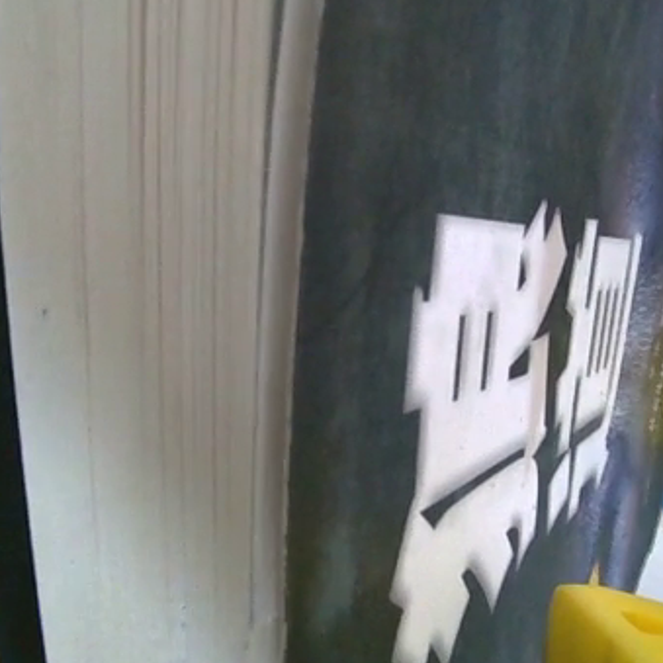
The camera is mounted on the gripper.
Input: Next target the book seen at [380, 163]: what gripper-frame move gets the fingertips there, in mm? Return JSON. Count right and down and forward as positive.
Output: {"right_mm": 6, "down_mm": -58, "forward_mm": -9}
